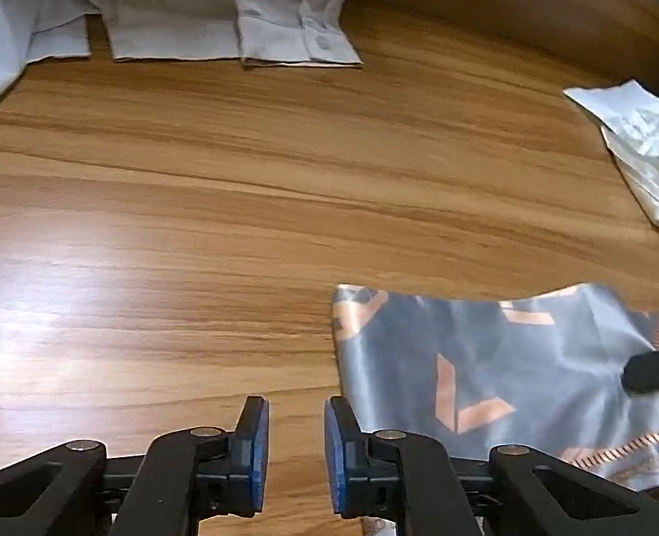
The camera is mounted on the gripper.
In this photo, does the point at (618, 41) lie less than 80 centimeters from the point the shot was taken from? Yep
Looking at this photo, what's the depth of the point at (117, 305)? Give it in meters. About 0.243 meters
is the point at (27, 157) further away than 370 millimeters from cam Nope
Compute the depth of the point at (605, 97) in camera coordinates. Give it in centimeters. About 55.9 centimeters
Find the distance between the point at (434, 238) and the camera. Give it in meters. About 0.338 meters
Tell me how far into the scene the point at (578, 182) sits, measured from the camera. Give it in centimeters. About 44.1 centimeters
